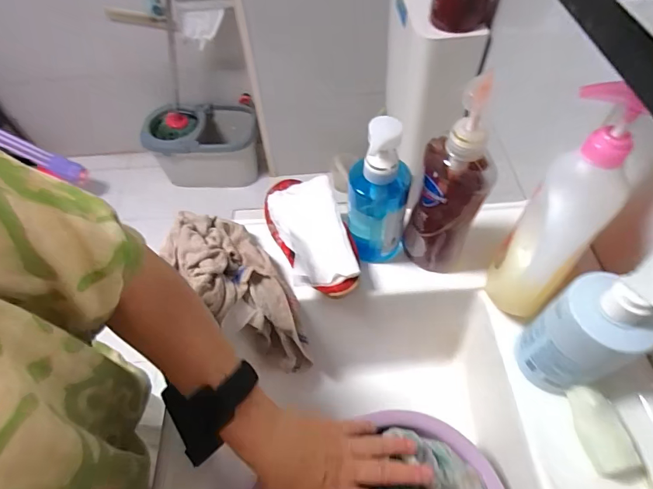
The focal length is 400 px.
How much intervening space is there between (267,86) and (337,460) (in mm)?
1441

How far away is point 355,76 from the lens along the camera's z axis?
1377 mm

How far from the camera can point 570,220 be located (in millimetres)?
373

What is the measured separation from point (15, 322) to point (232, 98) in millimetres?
1486

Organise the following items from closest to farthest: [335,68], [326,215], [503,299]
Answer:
[503,299] < [326,215] < [335,68]

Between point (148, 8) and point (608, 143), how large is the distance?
1.422 m

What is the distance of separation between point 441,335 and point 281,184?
297 mm

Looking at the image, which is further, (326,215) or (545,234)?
(326,215)

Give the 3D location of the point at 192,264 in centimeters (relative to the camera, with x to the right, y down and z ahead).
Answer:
(-15.1, 2.3, 45.1)

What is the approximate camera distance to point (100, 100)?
1.491m

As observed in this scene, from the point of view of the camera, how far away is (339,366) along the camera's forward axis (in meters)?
0.558

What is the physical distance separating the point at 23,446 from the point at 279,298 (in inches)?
11.42

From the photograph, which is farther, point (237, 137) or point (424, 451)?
point (237, 137)

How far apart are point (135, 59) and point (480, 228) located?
139.4 centimetres

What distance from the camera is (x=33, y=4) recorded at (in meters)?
1.290

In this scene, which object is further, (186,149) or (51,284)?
(186,149)

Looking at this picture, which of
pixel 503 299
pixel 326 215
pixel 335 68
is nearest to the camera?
pixel 503 299

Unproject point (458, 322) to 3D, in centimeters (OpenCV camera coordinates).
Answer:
(17.2, 10.2, 52.3)

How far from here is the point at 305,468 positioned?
13.46 inches

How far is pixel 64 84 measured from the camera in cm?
144.3

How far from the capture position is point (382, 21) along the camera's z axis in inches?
44.38

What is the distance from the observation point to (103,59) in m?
1.416

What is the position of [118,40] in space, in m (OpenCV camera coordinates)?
(-0.711, -0.697, 1.370)
